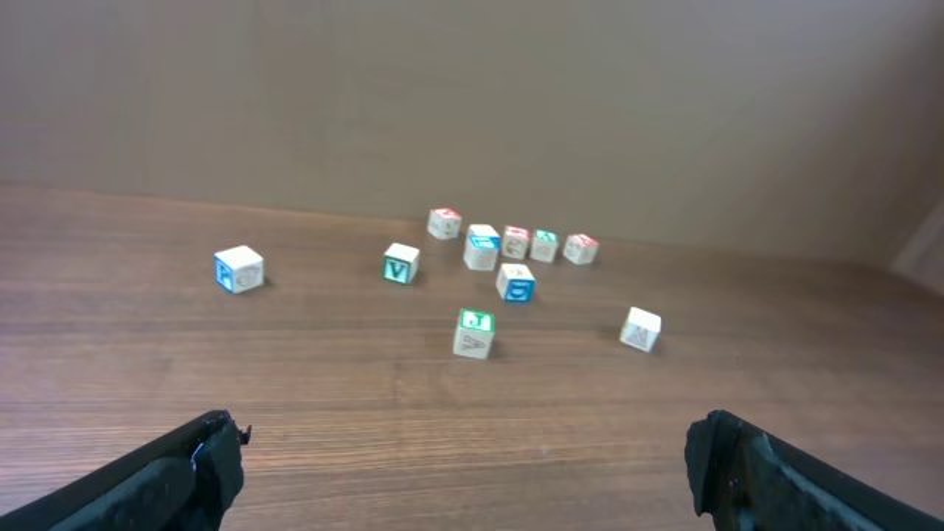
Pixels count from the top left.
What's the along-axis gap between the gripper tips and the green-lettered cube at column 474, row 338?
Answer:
27.3 cm
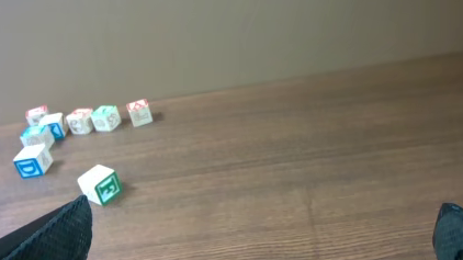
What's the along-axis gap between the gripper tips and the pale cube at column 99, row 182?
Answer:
23.6 cm
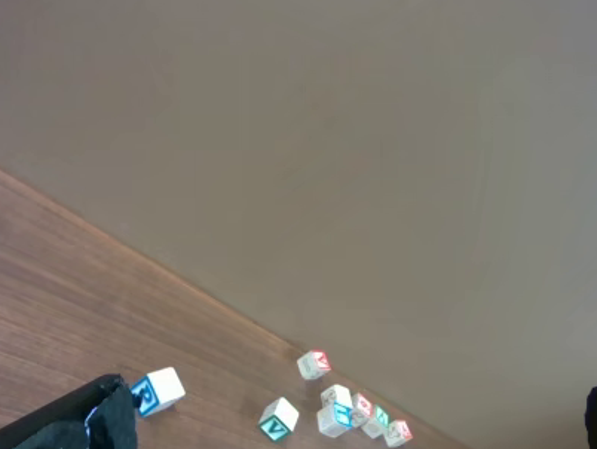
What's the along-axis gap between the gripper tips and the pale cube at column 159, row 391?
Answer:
24.9 cm
